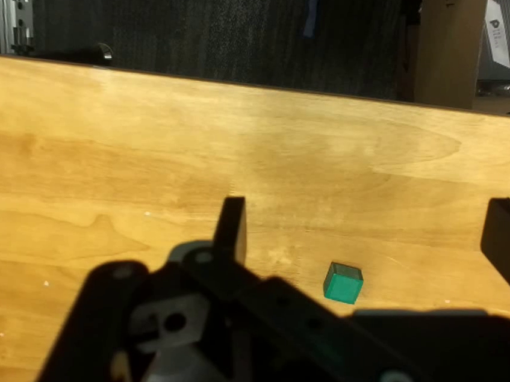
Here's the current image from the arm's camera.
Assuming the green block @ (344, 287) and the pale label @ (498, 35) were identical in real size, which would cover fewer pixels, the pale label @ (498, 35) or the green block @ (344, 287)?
the pale label
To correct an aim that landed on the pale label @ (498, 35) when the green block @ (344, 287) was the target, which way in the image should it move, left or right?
left
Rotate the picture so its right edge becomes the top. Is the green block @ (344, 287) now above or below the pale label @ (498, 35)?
below
